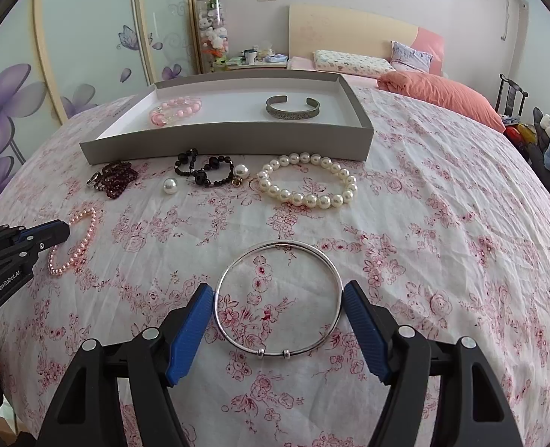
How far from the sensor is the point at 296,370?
0.315ft

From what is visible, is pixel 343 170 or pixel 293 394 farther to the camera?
pixel 343 170

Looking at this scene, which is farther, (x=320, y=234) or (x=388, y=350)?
(x=320, y=234)

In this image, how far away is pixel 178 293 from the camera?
0.123 metres

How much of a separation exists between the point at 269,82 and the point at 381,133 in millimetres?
197

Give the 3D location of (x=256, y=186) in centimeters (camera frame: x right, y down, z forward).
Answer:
(-1.4, -2.8, 17.7)

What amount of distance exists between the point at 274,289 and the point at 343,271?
0.135 ft

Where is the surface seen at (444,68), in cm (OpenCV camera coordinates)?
(168.7, -158.0, 145.0)

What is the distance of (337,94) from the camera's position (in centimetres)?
30.0

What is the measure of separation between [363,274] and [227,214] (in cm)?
9.9

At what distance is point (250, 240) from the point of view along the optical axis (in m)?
0.146

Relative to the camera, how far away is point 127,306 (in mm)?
116

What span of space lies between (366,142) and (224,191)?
0.126m

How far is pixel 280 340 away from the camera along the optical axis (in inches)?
4.18

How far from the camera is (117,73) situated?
35.33 inches

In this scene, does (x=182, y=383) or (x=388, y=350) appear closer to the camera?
(x=388, y=350)

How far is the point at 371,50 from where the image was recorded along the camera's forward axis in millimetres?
1509

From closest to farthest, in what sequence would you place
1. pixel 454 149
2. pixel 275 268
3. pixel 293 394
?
1. pixel 293 394
2. pixel 275 268
3. pixel 454 149

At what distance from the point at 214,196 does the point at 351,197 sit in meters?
0.103

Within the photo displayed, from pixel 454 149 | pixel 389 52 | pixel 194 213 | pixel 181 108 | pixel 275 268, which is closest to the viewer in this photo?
pixel 275 268

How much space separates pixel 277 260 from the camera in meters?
0.136

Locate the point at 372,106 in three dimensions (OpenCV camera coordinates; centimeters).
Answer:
(14.5, -17.7, 29.5)

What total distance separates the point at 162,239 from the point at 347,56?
201.2 centimetres
